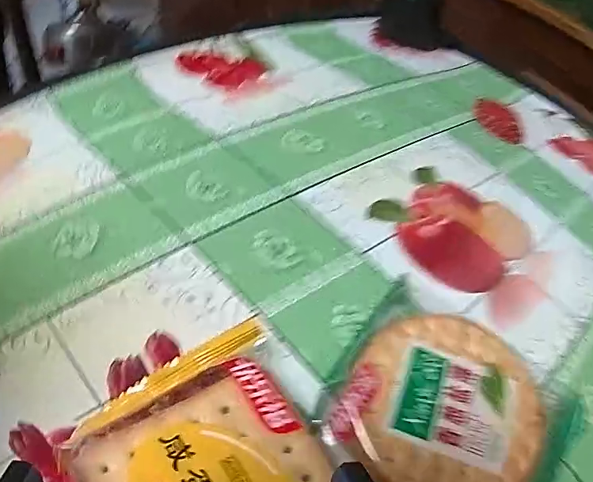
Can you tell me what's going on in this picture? Two wrapped crackers, one squarish in a yellow-edged wrapper and one round in a green-edged wrapper, are seen close up at the near side of a table with a green and white fruit-print covering.
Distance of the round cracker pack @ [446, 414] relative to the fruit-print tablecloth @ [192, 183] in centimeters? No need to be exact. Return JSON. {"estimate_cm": 16}
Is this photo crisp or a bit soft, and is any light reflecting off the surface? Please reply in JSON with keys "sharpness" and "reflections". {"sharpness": "a bit soft", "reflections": true}
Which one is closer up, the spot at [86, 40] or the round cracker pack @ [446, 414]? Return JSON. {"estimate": "round cracker pack @ [446, 414]"}
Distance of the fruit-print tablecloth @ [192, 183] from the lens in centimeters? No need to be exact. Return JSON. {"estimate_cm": 23}
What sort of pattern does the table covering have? It has green bands crossing a white background, with red fruit printed in the white areas.
